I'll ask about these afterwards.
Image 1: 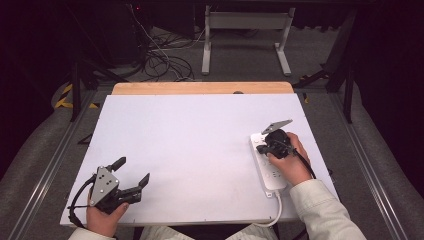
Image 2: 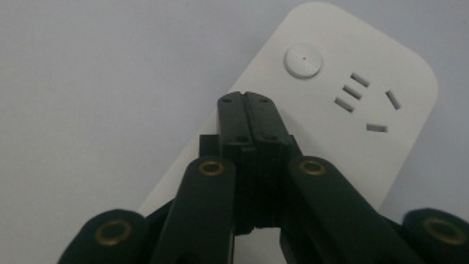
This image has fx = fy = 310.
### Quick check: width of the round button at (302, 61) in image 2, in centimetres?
1.5cm

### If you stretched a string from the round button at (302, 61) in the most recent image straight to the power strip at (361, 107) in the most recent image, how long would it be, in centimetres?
2.8cm

